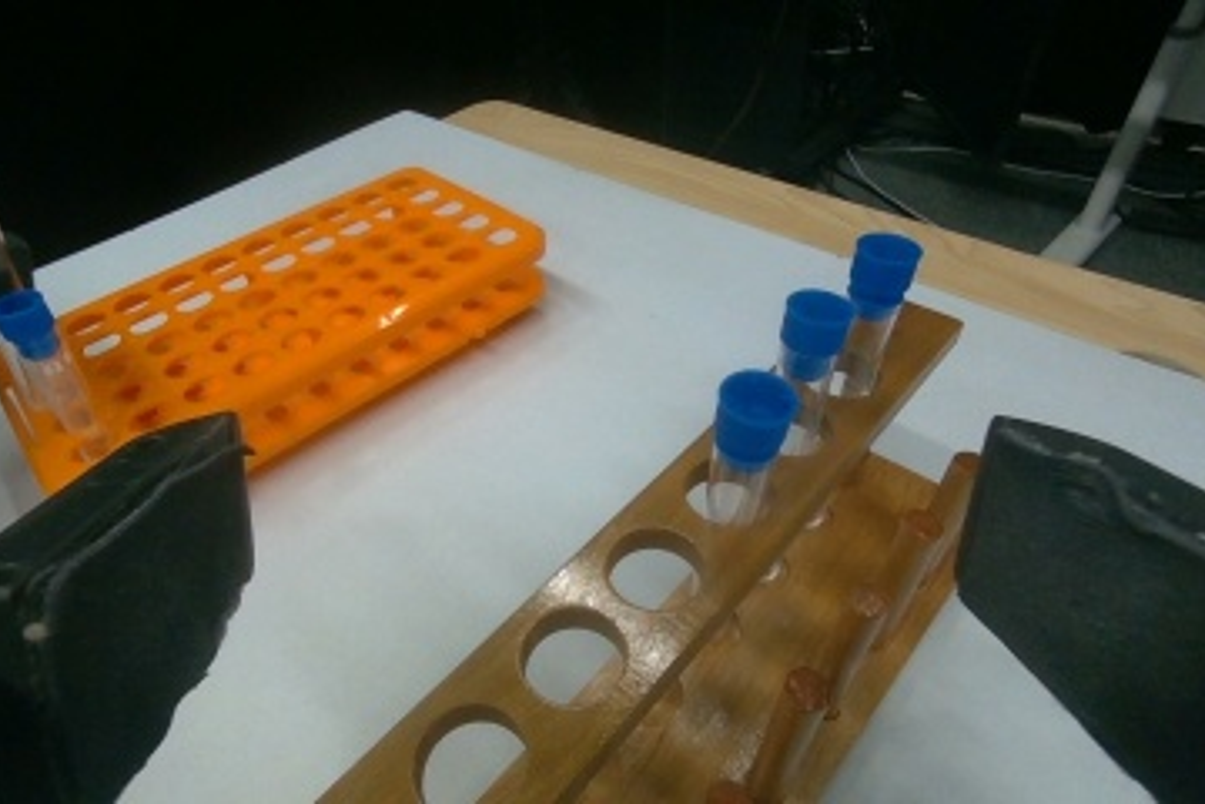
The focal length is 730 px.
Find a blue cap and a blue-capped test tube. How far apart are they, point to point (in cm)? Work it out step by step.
Blue cap: at (758, 403), depth ≈ 15.5 cm
Blue-capped test tube: at (885, 252), depth ≈ 18.8 cm
Gap in the image plane ≈ 5.9 cm
Depth gap = 18.8 − 15.5 = 3.3 cm
Straight-line distance = √(gap in the image plane² + depth gap²) = √(5.9² + 3.3²) = 6.8 cm
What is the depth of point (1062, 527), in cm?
7.3
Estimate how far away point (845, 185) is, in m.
1.736
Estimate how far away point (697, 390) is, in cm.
34.0
